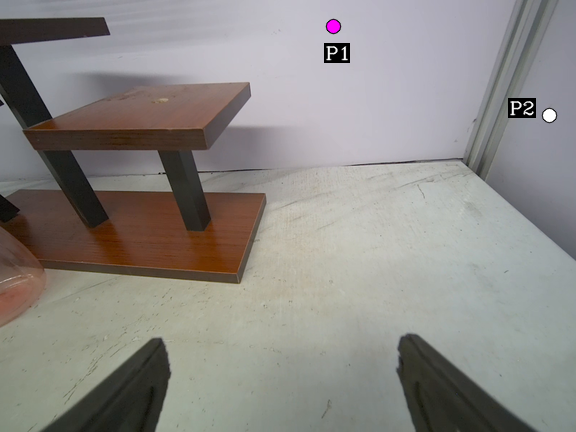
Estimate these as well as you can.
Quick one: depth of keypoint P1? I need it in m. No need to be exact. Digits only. 0.37
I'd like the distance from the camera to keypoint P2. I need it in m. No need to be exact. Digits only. 0.35
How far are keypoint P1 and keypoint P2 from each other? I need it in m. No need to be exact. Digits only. 0.33
